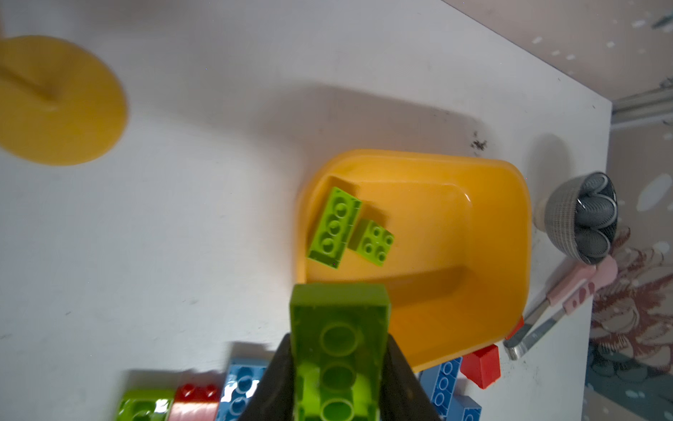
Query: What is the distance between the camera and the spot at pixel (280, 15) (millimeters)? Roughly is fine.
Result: 206
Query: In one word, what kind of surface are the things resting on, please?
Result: Table
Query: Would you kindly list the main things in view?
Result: Yellow-orange container, coloured toy bricks, patterned cup with grey rolls, pink-handled tongs, round yellow object
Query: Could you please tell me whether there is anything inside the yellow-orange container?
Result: Yes, there are two green bricks inside it.
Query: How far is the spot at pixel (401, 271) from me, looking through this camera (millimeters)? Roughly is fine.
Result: 262
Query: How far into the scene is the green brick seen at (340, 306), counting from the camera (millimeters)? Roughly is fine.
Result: 73
